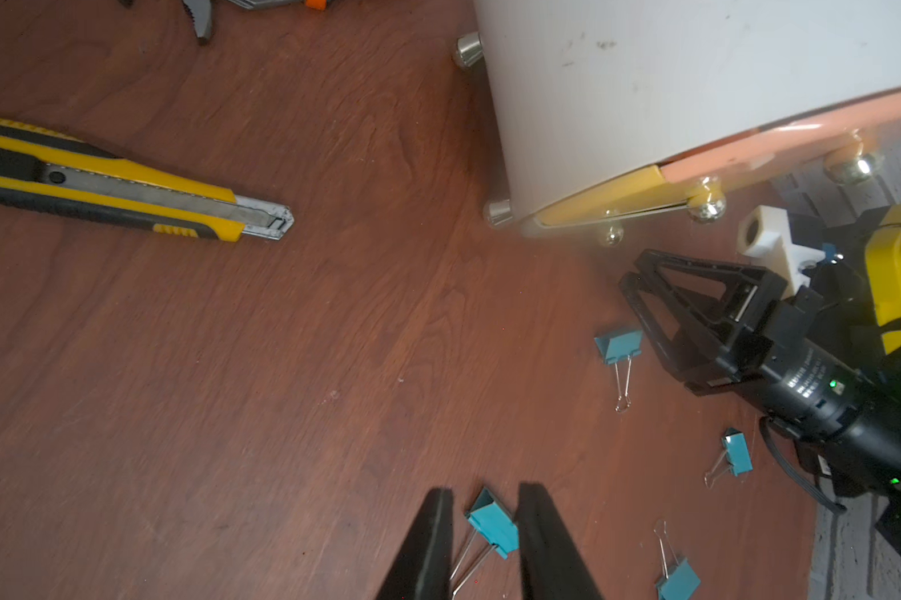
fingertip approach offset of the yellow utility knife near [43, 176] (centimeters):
11.8
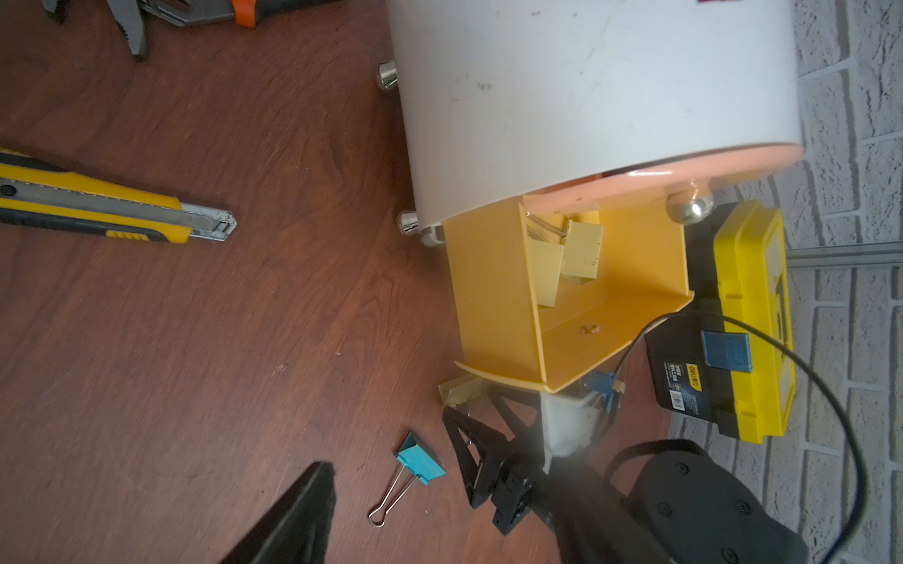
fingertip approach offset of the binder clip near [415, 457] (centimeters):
14.7
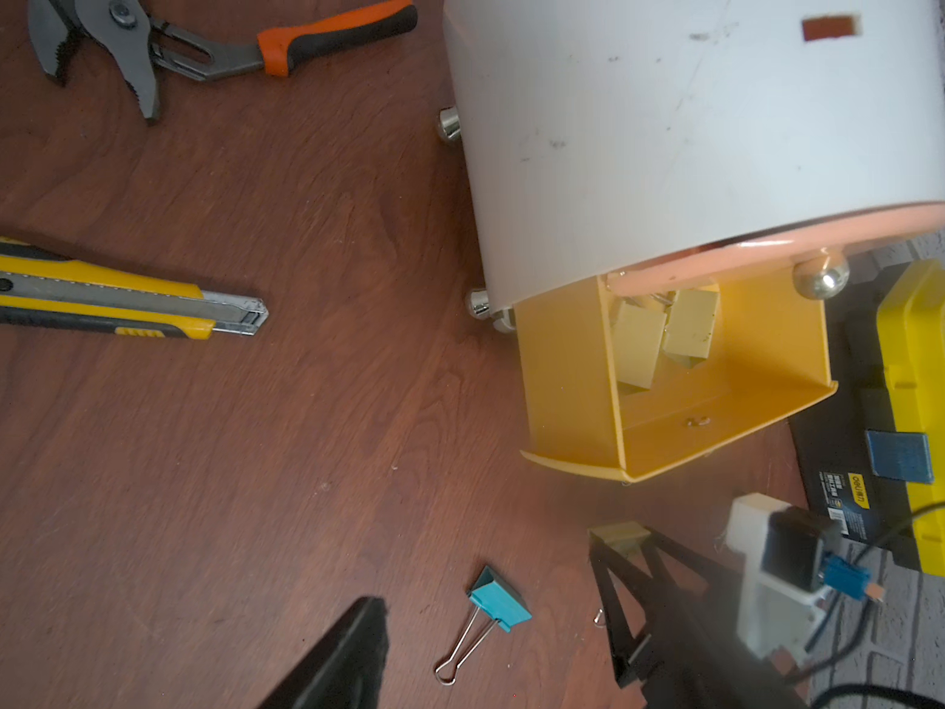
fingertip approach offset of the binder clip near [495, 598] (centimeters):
15.1
